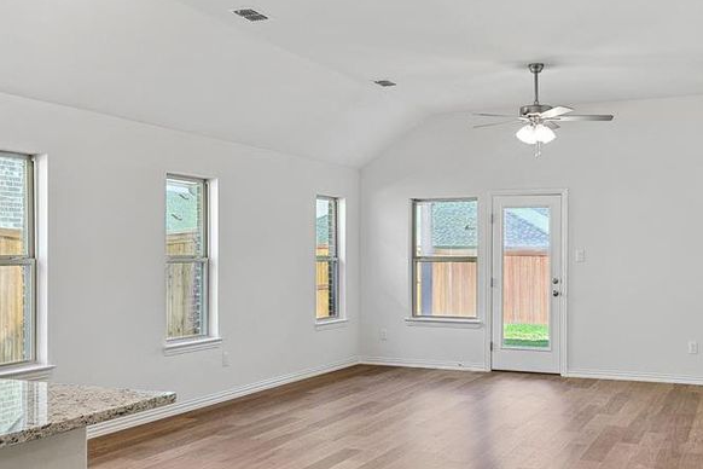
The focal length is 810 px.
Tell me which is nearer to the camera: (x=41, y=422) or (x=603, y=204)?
(x=41, y=422)

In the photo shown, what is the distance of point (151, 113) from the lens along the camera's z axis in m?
6.20

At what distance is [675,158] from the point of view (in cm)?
795

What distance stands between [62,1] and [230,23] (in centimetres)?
120

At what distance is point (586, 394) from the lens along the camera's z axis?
731 cm

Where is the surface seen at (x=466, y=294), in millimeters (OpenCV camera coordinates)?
(1302, 675, 9048)

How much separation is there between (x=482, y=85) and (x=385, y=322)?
3.15 metres

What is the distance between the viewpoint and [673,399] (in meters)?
7.03

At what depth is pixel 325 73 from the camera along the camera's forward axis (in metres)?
6.93

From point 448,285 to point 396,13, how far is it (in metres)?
4.47

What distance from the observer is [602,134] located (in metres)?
8.30

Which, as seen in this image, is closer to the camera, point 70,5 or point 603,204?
point 70,5

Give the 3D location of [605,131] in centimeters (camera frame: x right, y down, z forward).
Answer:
(263, -107, 829)

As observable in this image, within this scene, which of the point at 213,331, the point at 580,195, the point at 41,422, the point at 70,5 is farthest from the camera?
the point at 580,195

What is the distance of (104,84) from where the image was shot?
5.57m

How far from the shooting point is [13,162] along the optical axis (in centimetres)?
541

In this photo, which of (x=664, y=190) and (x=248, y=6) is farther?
(x=664, y=190)

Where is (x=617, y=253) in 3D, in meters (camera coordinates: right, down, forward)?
(2.74, 0.19, 8.18)

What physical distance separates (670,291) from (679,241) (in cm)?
51

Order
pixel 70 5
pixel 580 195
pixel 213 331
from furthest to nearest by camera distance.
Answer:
pixel 580 195, pixel 213 331, pixel 70 5

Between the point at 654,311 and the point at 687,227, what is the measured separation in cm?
90

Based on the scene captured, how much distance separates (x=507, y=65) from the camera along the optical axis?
669cm

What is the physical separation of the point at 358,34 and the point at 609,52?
197cm
